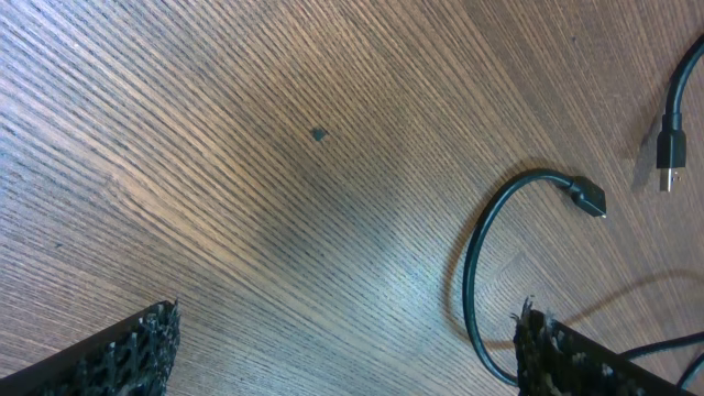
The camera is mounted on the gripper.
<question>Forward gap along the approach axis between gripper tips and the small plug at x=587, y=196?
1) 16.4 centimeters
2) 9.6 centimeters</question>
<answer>2) 9.6 centimeters</answer>
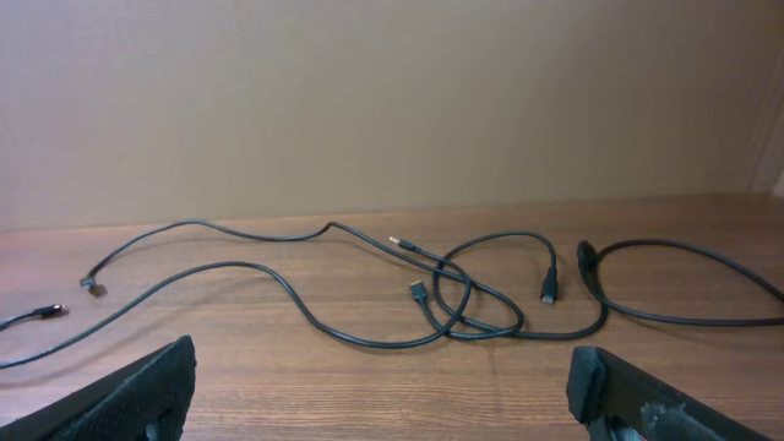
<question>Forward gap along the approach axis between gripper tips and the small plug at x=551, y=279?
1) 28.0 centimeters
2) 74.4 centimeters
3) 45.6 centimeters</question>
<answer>1) 28.0 centimeters</answer>
